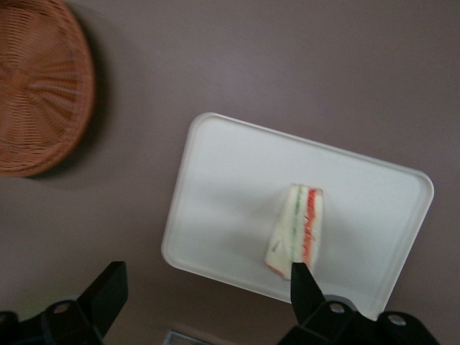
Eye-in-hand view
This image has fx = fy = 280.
In the gripper's forward direction, the gap from the tips to the tray at (x=223, y=172) measures 11 inches.
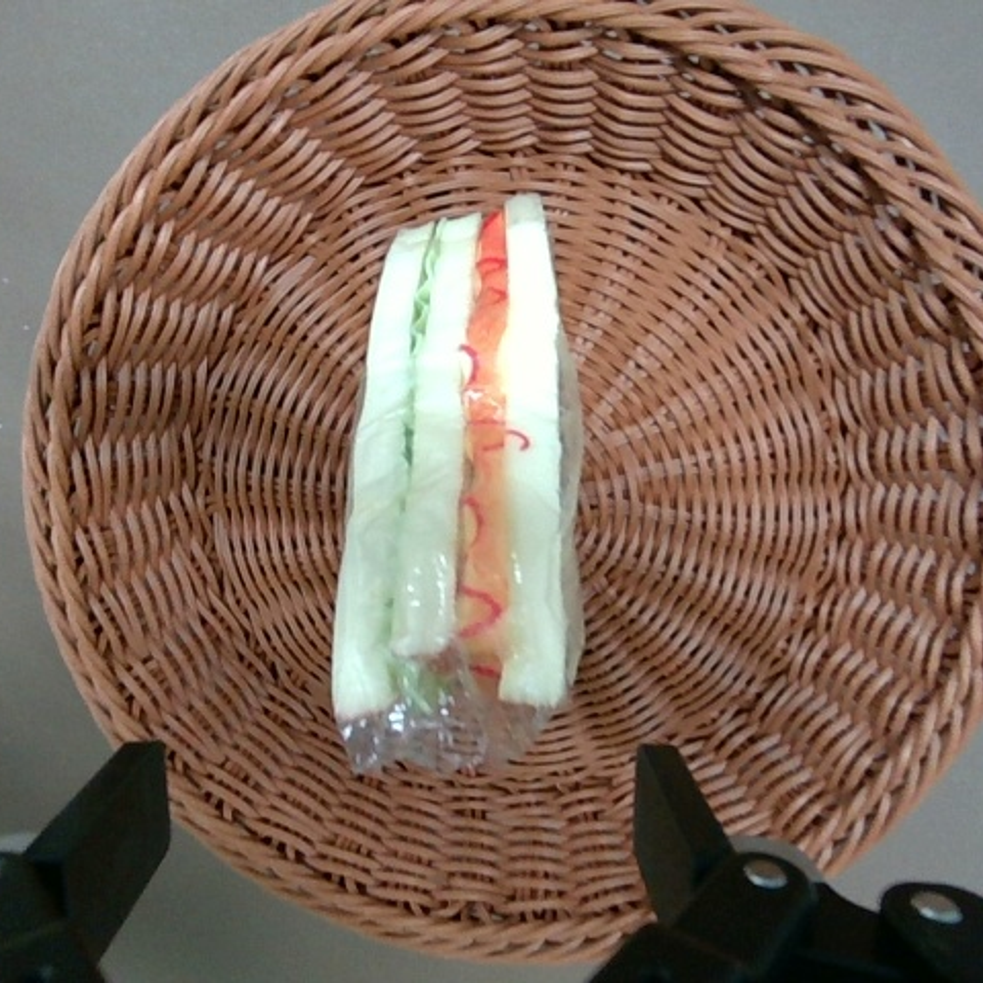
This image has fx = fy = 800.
In the gripper's forward direction, the gap from the tips to the basket at (x=789, y=410) measures 4 inches.
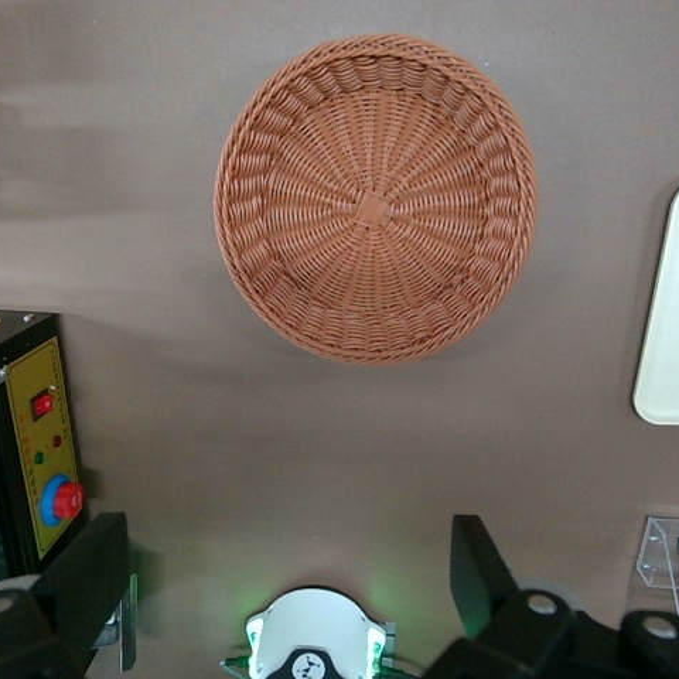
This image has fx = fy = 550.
In the gripper's forward direction, the gap from the tips to the basket at (x=374, y=197) measures 16 inches.
